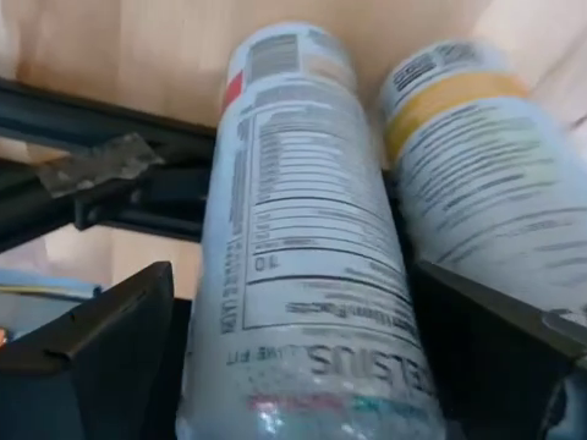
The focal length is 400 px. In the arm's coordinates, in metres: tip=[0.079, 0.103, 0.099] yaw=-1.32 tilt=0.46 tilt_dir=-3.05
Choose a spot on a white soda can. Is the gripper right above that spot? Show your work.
White soda can: pixel (515, 220)
Spot straight below the gripper: (292, 81)
Error right in the image ≈ 0.060 m
Error up in the image ≈ 0.014 m (as if seen from straight overhead; perspective puts the point's pixel below the landing spot)
Image right, in the arm's axes = (cos(yaw), sin(yaw)) = (cos(-1.32), sin(-1.32)) = (0.248, -0.969)
Image up, in the arm's axes = (-sin(yaw), cos(yaw)) = (0.969, 0.248)
Move = error right × image right + error up × image up = 0.060 × (0.248, -0.969) + 0.014 × (0.969, 0.248) = (0.028, -0.055) m
New position = tip + move = (0.079, 0.103) + (0.028, -0.055) = (0.107, 0.048) m
Distance to move = √(0.028² + (-0.055)²) = 0.062 m
Lined up (within 0.02 m)? 0.062 ≥ 0.02, so no
